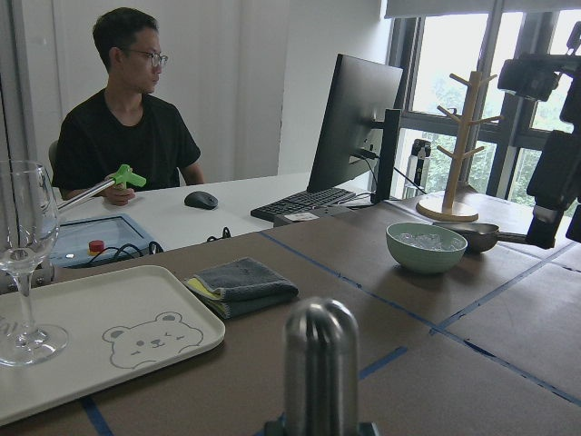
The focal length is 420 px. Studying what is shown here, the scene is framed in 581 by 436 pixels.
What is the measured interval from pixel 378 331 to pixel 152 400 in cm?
28.1

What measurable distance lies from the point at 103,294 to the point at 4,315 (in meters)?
0.11

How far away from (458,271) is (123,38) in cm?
124.8

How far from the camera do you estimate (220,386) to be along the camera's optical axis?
42.0cm

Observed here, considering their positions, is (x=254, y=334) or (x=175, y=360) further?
(x=254, y=334)

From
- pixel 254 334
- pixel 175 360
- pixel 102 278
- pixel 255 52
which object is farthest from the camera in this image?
pixel 255 52

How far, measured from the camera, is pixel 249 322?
0.53m

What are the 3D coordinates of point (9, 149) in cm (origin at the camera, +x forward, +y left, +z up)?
(51.0, 34.1, 8.6)

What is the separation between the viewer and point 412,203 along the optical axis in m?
1.11

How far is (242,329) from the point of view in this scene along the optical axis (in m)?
0.52

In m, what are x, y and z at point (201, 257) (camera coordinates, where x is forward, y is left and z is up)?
(0.703, 0.150, -0.062)

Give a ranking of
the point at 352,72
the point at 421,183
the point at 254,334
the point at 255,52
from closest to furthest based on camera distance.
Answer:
the point at 254,334, the point at 352,72, the point at 421,183, the point at 255,52

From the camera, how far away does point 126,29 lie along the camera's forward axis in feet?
4.47

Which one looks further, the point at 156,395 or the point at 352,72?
the point at 352,72

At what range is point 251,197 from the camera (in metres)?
1.41

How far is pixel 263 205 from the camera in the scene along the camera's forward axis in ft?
4.36

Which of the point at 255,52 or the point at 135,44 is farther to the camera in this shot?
the point at 255,52

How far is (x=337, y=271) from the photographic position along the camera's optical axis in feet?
2.28

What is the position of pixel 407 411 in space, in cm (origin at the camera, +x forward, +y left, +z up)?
(40.9, -11.2, -18.4)

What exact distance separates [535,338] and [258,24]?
2.22 m

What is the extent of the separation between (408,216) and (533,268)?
0.30 meters

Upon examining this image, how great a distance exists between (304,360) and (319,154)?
86.7 cm

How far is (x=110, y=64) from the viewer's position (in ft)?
4.62
